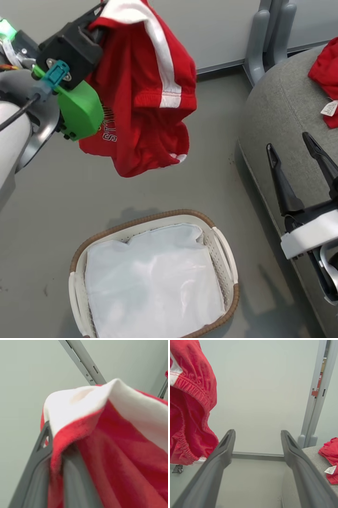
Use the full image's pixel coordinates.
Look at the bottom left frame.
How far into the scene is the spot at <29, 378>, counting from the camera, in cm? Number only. 50.8
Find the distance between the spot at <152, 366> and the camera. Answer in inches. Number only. 39.5
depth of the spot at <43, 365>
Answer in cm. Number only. 54.3
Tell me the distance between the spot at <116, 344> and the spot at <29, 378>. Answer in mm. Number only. 482
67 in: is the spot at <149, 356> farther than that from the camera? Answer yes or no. No
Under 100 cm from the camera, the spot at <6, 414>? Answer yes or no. Yes
